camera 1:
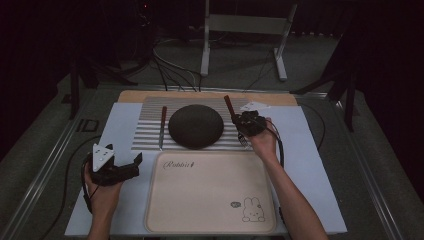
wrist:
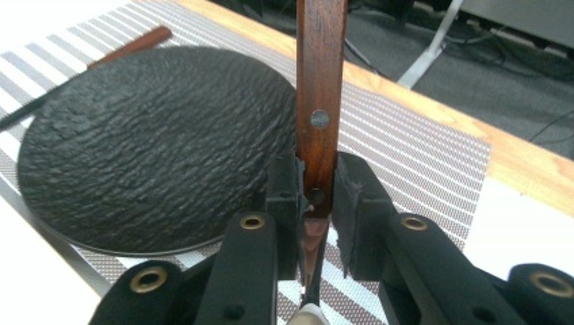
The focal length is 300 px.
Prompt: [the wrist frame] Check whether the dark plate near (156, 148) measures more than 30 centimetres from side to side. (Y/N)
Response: N.

